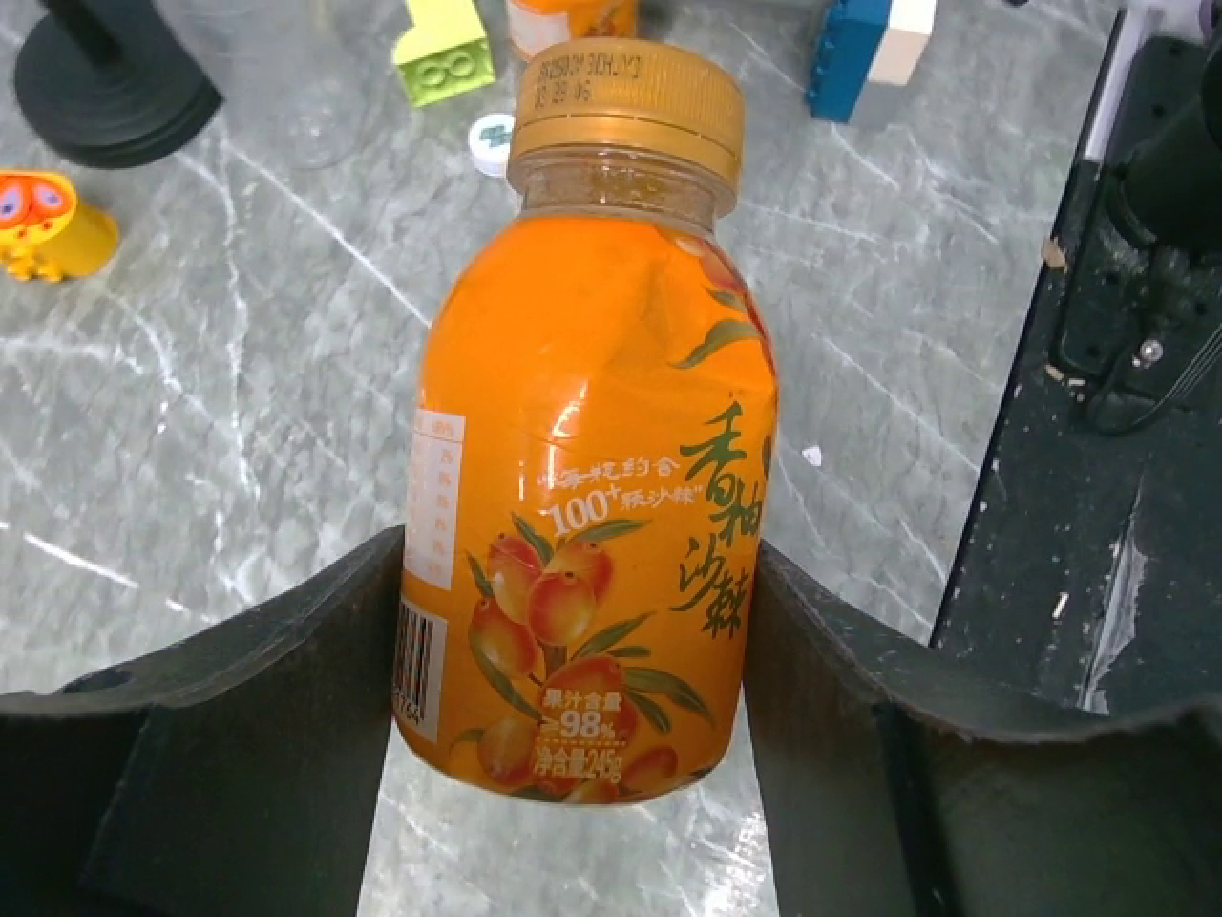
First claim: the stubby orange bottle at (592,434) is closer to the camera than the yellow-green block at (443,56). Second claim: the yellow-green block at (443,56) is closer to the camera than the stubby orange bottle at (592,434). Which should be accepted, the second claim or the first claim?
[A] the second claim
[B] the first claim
[B] the first claim

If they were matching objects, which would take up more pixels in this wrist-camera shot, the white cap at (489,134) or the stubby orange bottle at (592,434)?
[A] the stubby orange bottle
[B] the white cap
[A] the stubby orange bottle

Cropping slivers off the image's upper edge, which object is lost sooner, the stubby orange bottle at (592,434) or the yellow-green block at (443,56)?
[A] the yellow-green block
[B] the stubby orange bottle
[A] the yellow-green block

